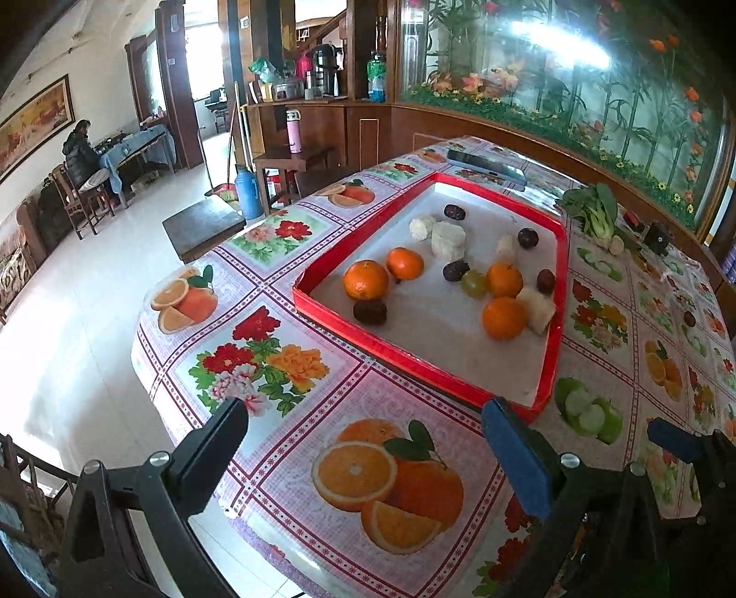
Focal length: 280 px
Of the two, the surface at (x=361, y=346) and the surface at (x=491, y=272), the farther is the surface at (x=491, y=272).
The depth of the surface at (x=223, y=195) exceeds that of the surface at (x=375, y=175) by 148cm.
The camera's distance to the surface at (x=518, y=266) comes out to 28cm.
